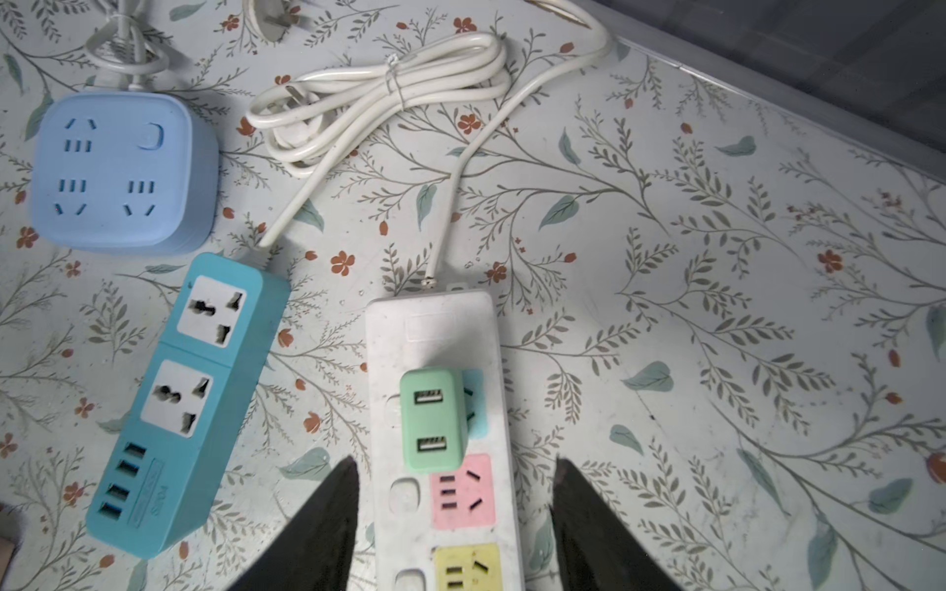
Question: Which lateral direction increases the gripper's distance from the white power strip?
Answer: right

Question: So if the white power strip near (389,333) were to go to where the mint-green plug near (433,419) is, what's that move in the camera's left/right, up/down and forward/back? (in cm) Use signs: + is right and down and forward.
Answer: (2.9, 2.8, -5.2)

